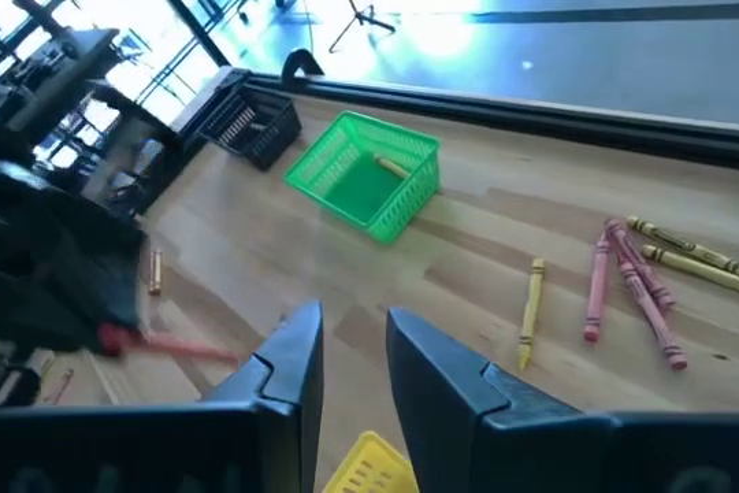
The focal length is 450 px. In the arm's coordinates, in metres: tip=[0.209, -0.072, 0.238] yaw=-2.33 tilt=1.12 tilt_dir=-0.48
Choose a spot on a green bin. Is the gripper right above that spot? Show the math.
Green bin: at (366, 173)
Going straight down, the gripper lands: below the image
Error right in the image ≈ -0.093 m
Error up in the image ≈ 0.346 m
Image right, in the arm's axes = (cos(yaw), sin(yaw)) = (cos(-2.33), sin(-2.33)) = (-0.688, -0.725)
Image up, in the arm's axes = (-sin(yaw), cos(yaw)) = (0.725, -0.688)
Move = error right * image right + error up * image up = -0.093 * (-0.688, -0.725) + 0.346 * (0.725, -0.688) = (0.315, -0.171) m
New position = tip + move = (0.209, -0.072) + (0.315, -0.171) = (0.524, -0.243) m
Distance to move = sqrt(0.315^2 + (-0.171)^2) = 0.358 m
Lined up (within 0.02 m)? 0.358 >= 0.02, so no
